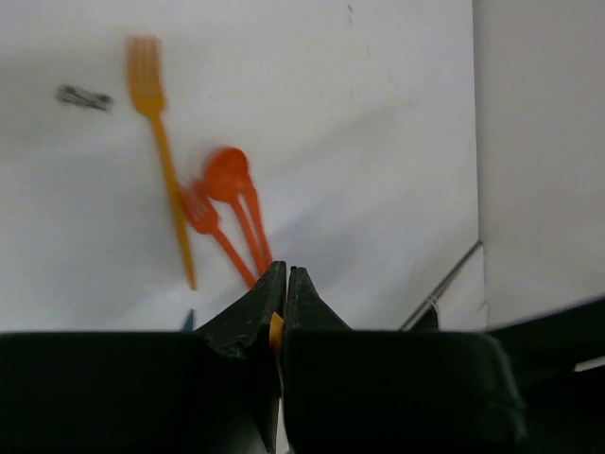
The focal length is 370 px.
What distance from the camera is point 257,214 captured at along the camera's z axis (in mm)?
320

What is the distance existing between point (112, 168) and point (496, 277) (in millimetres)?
700

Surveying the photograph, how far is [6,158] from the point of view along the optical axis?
0.20 metres

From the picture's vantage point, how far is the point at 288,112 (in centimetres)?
32.9

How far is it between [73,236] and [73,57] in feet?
0.35

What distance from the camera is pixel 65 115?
21.4 cm

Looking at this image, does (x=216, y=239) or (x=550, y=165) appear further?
(x=550, y=165)

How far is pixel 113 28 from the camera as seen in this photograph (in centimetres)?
22.4

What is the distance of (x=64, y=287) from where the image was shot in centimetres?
22.7

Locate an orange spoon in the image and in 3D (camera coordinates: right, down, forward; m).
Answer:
[227,174], at (-0.057, -0.042, 0.280)

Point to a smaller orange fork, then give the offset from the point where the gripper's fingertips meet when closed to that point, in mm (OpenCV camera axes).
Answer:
(203,220), offset (-69, -24, 134)

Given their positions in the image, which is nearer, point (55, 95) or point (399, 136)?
point (55, 95)

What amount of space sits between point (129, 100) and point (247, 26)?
113mm

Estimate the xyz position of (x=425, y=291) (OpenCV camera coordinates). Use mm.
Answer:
(191, 95, 574)

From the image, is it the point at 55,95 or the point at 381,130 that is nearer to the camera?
the point at 55,95

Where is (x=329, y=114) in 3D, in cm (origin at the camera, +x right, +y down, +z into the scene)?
(2.6, -11.4, 36.5)

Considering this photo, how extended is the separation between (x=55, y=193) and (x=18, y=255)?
40 mm

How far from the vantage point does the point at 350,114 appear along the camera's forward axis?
386 millimetres

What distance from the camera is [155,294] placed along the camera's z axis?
0.884ft
